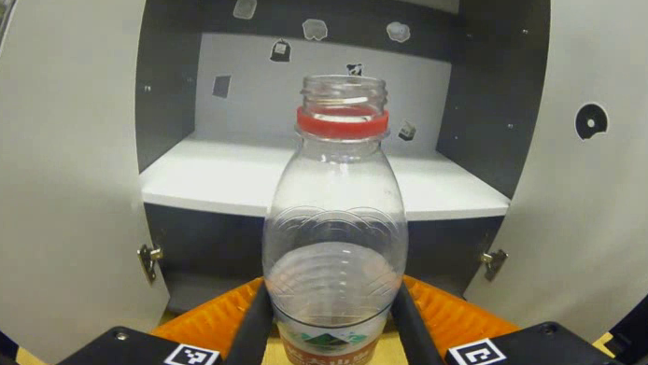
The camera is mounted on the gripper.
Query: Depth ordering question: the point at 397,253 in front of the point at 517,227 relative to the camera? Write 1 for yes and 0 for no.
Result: 1
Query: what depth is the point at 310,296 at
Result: approximately 10.6 centimeters
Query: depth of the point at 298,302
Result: approximately 10.8 centimeters
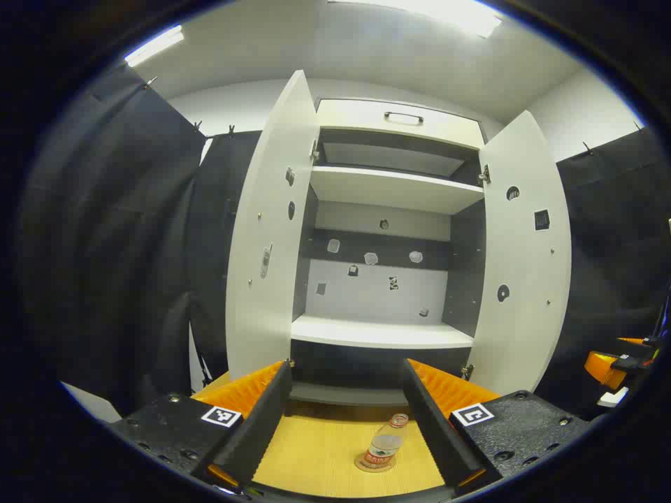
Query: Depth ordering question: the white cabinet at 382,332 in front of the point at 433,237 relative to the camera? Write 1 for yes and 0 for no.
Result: 1
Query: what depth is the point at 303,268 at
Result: approximately 67.1 centimeters
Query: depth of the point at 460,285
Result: approximately 61.3 centimeters
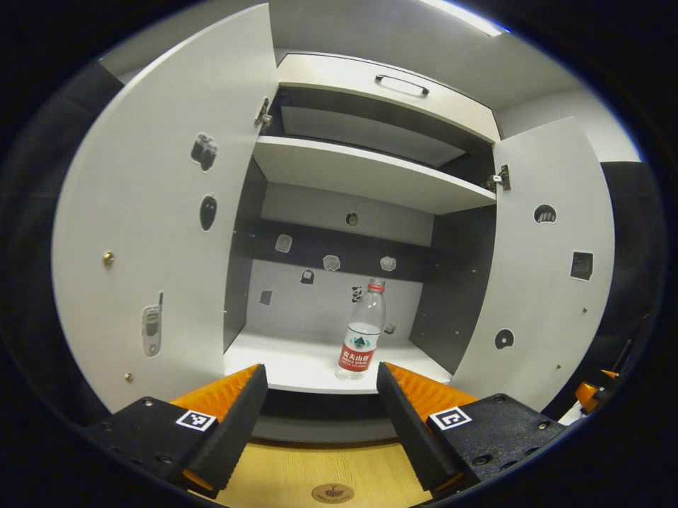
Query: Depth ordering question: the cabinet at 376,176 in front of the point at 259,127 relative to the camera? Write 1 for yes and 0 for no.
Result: 0
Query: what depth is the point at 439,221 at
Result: approximately 61.1 centimeters
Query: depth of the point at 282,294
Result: approximately 58.1 centimeters
